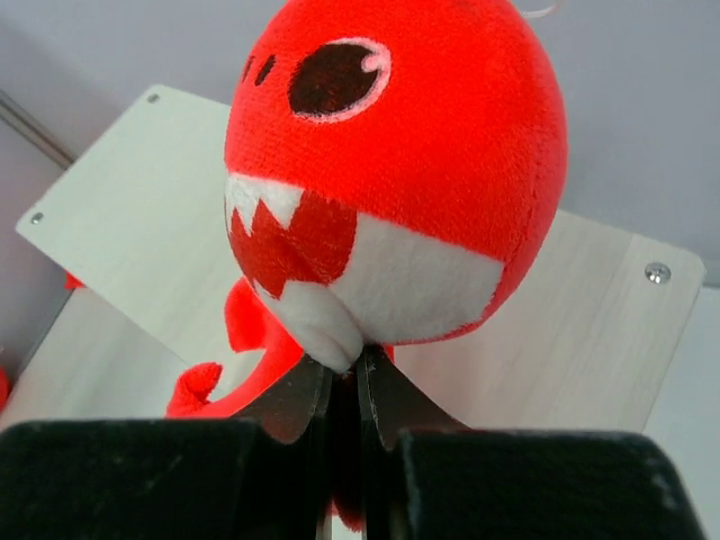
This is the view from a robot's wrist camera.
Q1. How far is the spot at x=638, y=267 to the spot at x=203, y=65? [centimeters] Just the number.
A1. 50.8

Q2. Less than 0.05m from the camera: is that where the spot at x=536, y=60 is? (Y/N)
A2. N.

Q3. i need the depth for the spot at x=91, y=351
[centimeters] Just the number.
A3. 75.9

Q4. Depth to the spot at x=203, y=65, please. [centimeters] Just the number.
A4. 52.4

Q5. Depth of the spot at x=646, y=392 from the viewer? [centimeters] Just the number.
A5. 21.0

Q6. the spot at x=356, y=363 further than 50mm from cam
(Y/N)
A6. Y.

